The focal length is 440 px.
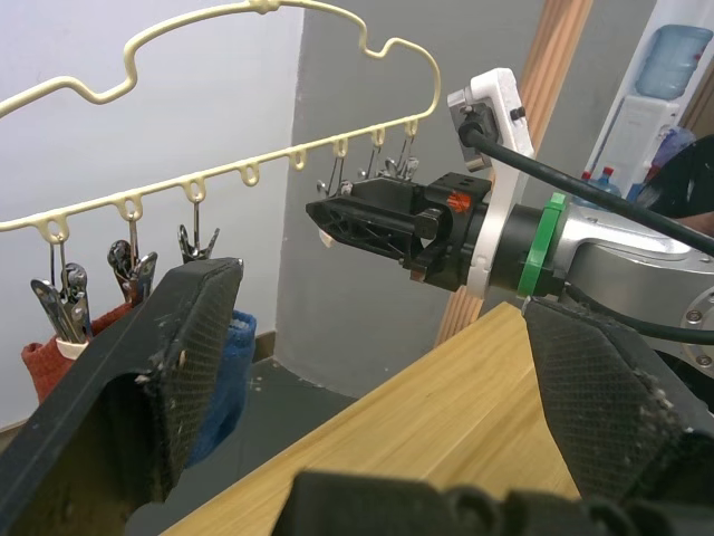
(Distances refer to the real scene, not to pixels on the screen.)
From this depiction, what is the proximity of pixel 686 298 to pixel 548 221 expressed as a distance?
0.069 meters

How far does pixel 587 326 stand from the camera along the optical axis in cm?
8.2

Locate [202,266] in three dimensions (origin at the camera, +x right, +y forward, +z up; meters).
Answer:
(-0.030, 0.086, 0.000)

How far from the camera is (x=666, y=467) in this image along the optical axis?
0.062 m

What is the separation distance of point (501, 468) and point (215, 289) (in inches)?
15.74

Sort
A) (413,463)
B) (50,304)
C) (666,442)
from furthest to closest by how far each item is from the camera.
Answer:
(413,463) > (50,304) > (666,442)

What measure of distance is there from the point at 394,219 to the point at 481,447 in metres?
0.280

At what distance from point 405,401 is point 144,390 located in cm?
43.3

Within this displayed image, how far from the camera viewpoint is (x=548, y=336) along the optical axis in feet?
0.313

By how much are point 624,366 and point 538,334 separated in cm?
3.0

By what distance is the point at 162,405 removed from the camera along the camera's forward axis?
6.2 cm

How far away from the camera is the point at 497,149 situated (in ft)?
0.673

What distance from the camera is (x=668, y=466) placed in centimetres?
6.2

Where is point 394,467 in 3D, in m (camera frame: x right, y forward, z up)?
(0.036, 0.396, -0.181)

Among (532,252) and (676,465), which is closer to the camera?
(676,465)

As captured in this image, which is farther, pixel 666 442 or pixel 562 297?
pixel 562 297

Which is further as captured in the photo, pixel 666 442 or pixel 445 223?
pixel 445 223

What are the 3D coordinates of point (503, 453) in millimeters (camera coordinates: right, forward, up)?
(141, 412, -177)

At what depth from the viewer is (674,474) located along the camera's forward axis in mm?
62

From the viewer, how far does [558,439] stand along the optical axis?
8.8 centimetres

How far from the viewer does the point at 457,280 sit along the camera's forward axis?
25.0 cm

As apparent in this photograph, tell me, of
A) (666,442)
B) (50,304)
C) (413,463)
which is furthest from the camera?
(413,463)
